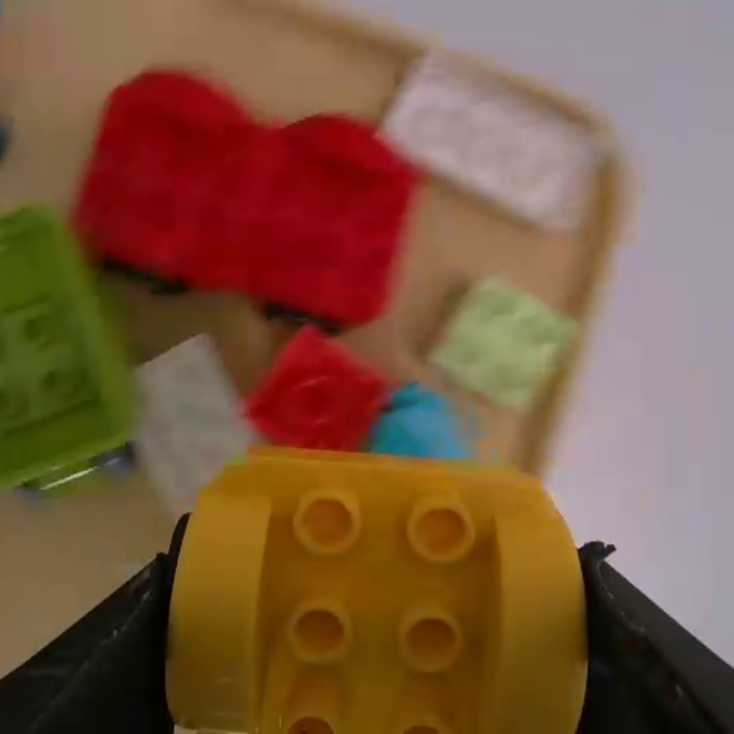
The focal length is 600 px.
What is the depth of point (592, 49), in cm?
19.5
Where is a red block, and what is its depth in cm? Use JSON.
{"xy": [320, 398], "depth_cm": 16.5}
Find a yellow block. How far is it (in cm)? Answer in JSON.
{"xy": [361, 595], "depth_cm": 8.1}
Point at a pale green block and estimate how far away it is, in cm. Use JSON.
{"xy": [503, 340], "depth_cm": 17.4}
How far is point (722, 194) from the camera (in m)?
0.197
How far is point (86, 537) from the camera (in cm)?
18.4
